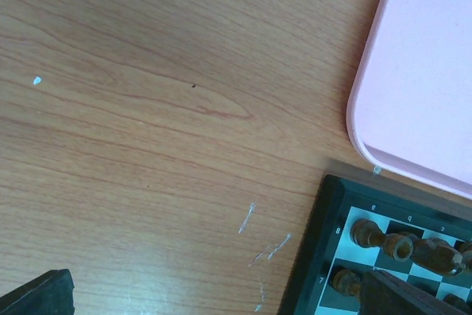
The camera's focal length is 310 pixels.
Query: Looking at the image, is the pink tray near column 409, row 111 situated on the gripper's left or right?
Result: right
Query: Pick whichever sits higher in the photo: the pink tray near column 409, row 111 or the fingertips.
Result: the pink tray near column 409, row 111
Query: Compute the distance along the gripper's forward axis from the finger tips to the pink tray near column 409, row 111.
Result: 0.134 metres
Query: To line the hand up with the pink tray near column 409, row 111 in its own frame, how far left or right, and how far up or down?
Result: 0.129 metres right, 0.025 metres up
